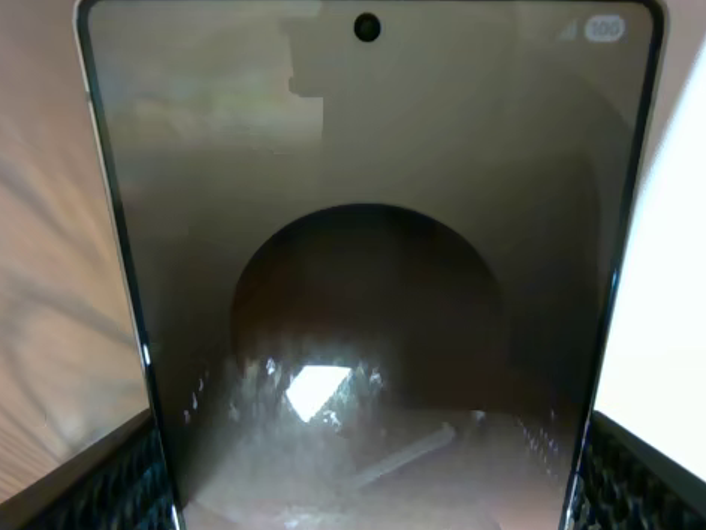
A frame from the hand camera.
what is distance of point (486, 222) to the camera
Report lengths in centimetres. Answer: 7.1
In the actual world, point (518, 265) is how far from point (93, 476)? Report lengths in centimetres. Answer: 6.7
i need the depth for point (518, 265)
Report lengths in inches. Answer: 2.9
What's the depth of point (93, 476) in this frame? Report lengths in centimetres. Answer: 6.8
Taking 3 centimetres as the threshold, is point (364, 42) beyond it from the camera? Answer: Yes
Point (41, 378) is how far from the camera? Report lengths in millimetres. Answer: 299
